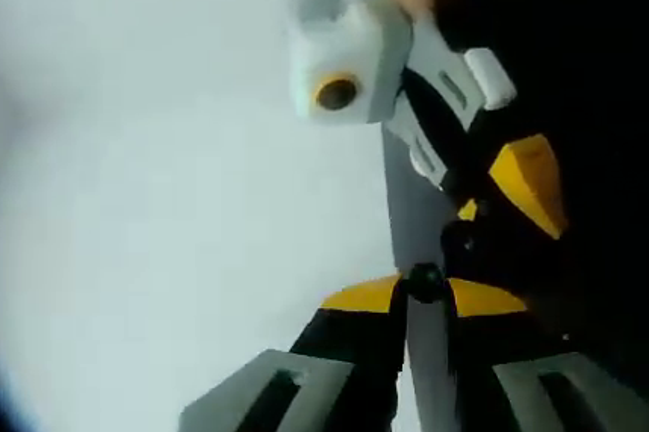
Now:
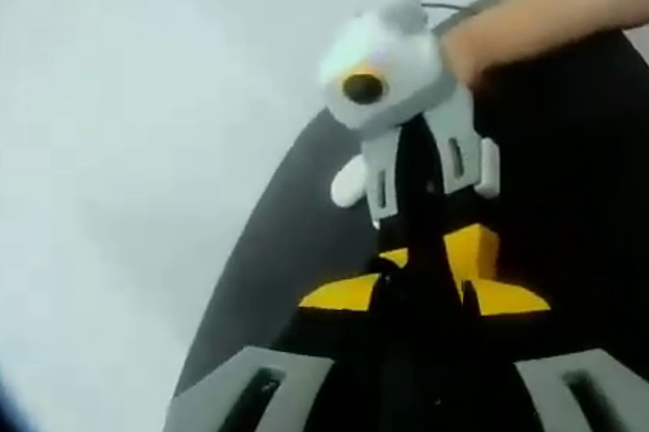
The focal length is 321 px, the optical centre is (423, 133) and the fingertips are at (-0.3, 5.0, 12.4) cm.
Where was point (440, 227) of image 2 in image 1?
[482, 161]
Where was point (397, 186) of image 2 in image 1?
[433, 145]
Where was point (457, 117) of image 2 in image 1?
[431, 49]
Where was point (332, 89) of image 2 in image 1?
[316, 114]
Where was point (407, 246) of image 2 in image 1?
[472, 196]
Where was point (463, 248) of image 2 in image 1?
[508, 174]
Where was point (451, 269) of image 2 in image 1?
[511, 200]
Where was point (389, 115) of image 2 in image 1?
[383, 91]
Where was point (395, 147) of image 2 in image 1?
[411, 110]
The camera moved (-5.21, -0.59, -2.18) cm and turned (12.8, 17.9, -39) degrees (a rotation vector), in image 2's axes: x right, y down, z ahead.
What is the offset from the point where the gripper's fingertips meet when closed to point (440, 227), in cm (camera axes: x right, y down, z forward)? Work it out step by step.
In image 1: (482, 161)
Lens distortion: small
Corrected for the turn = (482, 161) rotated by (-12.8, -17.9, 39) degrees = (331, 230)
Parallax in x = 331 − 440 = -109 px
Pixels from centre = 331 − 423 = -92 px
Depth = (focal length × move right − pixels from centre × move ahead) ÷ parallax = (321 × (-5.21) − (-92) × (-2.18)) ÷ (-109) = (-1672.41 − 200.56) ÷ (-109) = -1872.97 ÷ (-109) = 17.2 cm
Right of the camera ≈ 0.9 cm
Down from the camera ≈ 5.2 cm
From the fingertips = (right, down, depth) − fingertips = (0.9, 5.2, 17.2) − (-0.3, 5.0, 12.4) = (1.2, 0.2, 4.8) cm
Between the fingers? no
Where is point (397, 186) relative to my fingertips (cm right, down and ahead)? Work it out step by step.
In image 1: (433, 145)
Lens distortion: small
Corrected for the turn = (433, 145) rotated by (-12.8, -17.9, 39) degrees = (301, 185)
Parallax in x = 301 − 397 = -96 px
Pixels from centre = 301 − 423 = -122 px
Depth = (focal length × move right − pixels from centre × move ahead) ÷ parallax = (321 × (-5.21) − (-122) × (-2.18)) ÷ (-96) = (-1672.41 − 265.96) ÷ (-96) = -1938.37 ÷ (-96) = 20.2 cm
Right of the camera = (x − centre x) × depth ÷ focal length = (397 − 423) × 20.2 ÷ 321 = -1.6 cm
Down from the camera = (y − centre y) × depth ÷ focal length = (186 − 133) × 20.2 ÷ 321 = 3.3 cm
From the fingertips = (right, down, depth) − fingertips = (-1.6, 3.3, 20.2) − (-0.3, 5.0, 12.4) = (-1.3, -1.7, 7.8) cm
Between the fingers? no
